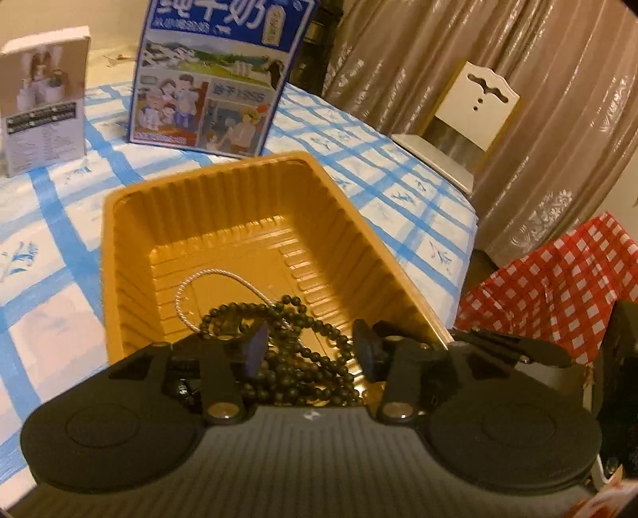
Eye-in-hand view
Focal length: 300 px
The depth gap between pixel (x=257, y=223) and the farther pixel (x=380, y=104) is 122.8 centimetres.
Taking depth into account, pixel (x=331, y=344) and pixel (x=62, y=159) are 42.6 centimetres apart.
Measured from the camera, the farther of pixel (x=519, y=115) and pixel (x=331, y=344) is pixel (x=519, y=115).
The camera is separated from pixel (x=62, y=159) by 29.4 centimetres.
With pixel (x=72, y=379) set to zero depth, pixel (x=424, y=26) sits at 101.6 centimetres.
